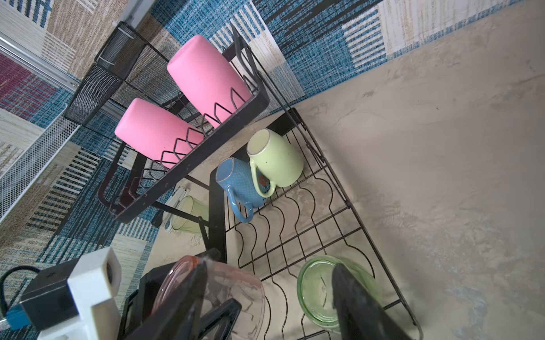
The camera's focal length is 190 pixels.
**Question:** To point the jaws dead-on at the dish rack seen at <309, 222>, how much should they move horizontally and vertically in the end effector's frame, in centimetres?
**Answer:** The sideways and vertical offset from the gripper's axis to the dish rack seen at <309, 222> is 7.2 cm to the right and 15.5 cm down.

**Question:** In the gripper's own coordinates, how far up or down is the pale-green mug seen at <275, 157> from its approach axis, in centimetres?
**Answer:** The gripper's vertical error to the pale-green mug seen at <275, 157>, expressed in its own frame, is 5.3 cm down.

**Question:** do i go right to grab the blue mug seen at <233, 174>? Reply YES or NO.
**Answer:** NO

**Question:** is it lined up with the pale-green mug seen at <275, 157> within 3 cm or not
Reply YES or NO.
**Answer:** NO

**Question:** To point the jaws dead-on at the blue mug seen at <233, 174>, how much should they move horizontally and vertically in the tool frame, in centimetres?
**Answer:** The sideways and vertical offset from the gripper's axis to the blue mug seen at <233, 174> is 7.2 cm to the left and 8.6 cm down.

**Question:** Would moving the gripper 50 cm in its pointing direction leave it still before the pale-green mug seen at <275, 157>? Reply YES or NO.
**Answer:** NO

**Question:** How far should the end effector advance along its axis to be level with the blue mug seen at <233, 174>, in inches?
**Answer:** The remaining forward travel before the fingers are even with the blue mug seen at <233, 174> is 10.4 in.

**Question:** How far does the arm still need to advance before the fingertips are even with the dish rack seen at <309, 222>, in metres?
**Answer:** Measured along the approach axis, the fingertips are short of the dish rack seen at <309, 222> by 0.215 m.

